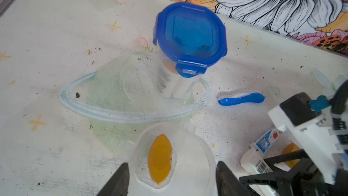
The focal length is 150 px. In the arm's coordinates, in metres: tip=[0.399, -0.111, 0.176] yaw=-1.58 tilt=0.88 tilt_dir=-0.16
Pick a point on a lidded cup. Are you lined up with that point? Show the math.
Lidded cup: pixel (190, 38)
Where the gripper would land if lowered straight down: (156, 160)
Error right in the image: about 0.024 m
Error up in the image: about 0.123 m
Image right, in the arm's axes = (cos(yaw), sin(yaw)) = (cos(-1.58), sin(-1.58)) = (-0.009, -1.000)
Image up, in the arm's axes = (-sin(yaw), cos(yaw)) = (1.000, -0.009)
Move = error right * image right + error up * image up = 0.024 * (-0.009, -1.000) + 0.123 * (1.000, -0.009) = (0.123, -0.025) m
New position = tip + move = (0.399, -0.111) + (0.123, -0.025) = (0.522, -0.136) m
Length of the move = sqrt(0.123^2 + (-0.025)^2) = 0.126 m
Lined up (within 0.02 m)? 0.126 >= 0.02, so no
